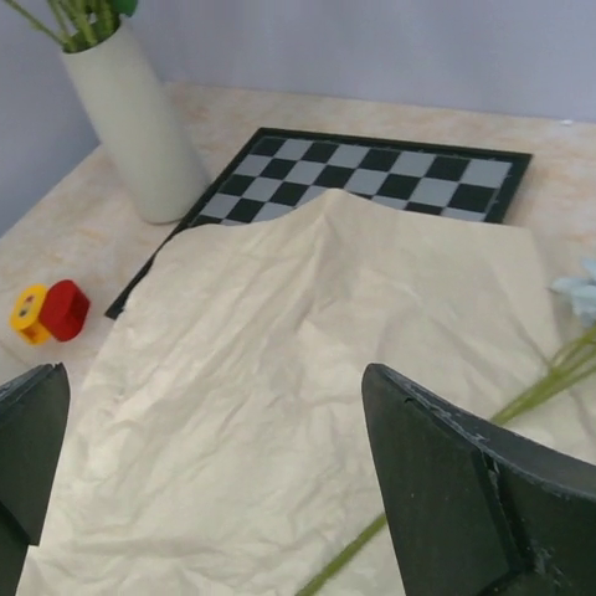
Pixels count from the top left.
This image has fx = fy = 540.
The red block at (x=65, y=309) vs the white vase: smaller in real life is the red block.
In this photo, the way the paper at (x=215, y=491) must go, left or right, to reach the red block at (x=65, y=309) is left.
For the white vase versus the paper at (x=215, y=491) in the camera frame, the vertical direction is up.
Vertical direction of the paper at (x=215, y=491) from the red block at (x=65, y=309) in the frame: down
